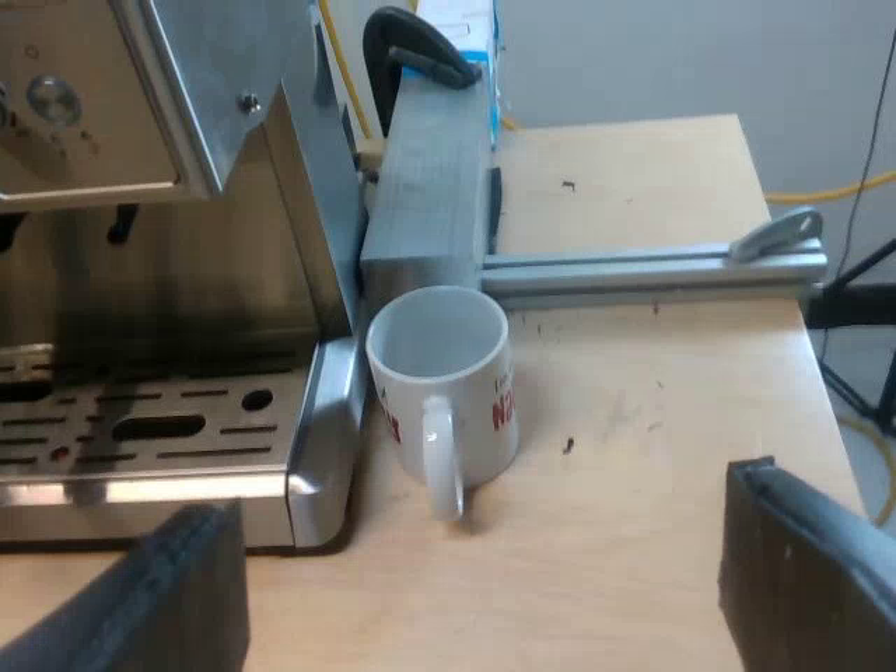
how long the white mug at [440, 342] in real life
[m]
0.120 metres
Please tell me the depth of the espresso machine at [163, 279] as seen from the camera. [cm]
53.3 centimetres
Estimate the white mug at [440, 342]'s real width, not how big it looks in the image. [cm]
7.4 centimetres
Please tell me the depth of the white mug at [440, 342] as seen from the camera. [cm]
52.3 centimetres
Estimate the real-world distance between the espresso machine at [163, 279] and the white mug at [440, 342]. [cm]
17.7 centimetres
